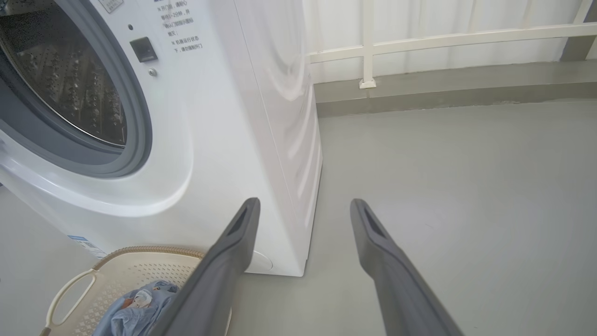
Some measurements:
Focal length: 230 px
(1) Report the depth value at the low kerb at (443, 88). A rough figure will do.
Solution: 91 cm
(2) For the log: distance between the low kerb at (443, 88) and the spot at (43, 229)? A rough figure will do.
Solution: 166 cm
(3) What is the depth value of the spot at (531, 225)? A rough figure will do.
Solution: 50 cm
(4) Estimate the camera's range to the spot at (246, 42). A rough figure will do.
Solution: 25 cm
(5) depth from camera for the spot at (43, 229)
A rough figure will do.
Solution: 83 cm
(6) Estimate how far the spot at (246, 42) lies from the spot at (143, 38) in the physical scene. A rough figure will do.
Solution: 10 cm
